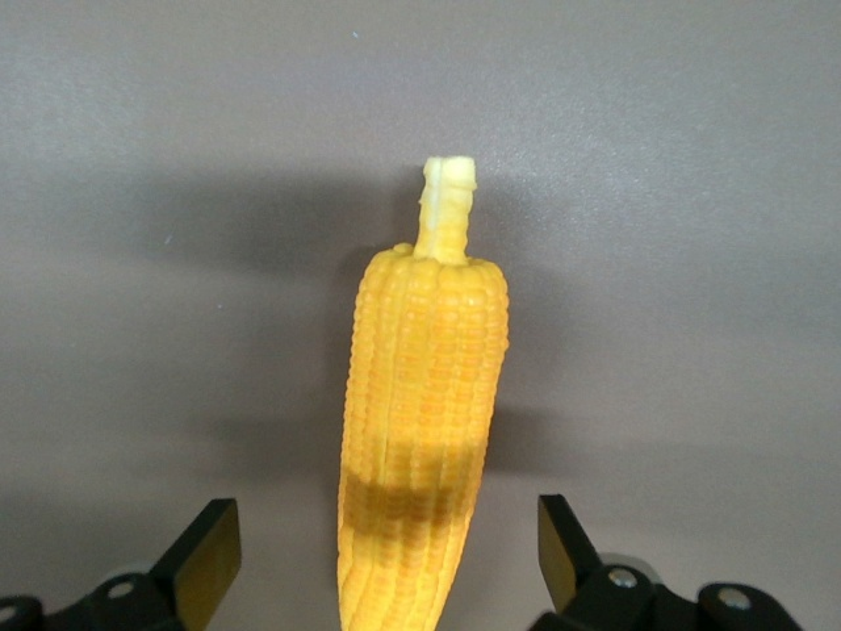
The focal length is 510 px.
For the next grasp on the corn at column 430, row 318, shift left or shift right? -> Right
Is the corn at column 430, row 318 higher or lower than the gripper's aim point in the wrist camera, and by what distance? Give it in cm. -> Up by 6.1 centimeters
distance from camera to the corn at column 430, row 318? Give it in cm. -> ~14.3 centimeters
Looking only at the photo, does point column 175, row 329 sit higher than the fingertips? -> Yes
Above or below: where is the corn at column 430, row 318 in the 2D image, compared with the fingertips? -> Above
